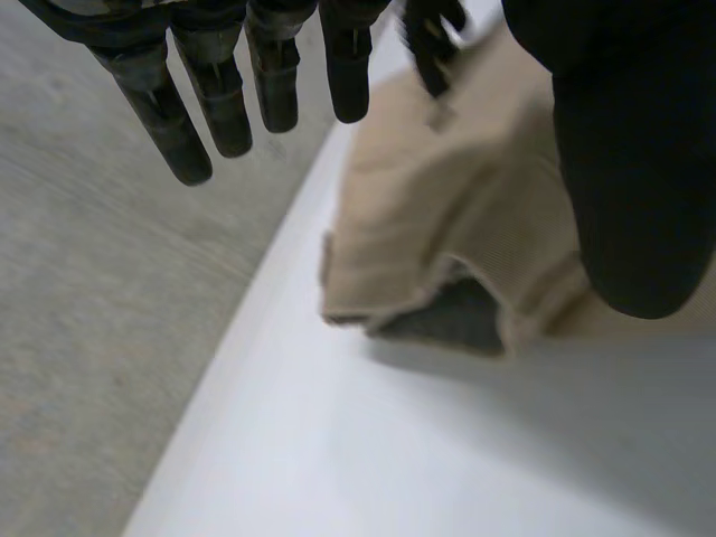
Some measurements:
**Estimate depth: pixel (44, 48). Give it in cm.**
That's 57.2 cm.

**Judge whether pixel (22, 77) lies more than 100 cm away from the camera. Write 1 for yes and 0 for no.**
0

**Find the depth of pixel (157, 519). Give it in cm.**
52.7 cm.

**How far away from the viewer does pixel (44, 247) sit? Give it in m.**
Approximately 0.565 m.

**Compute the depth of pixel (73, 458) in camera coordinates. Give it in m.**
Somewhere near 0.571 m.

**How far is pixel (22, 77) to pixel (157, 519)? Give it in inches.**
Close to 22.9 in.

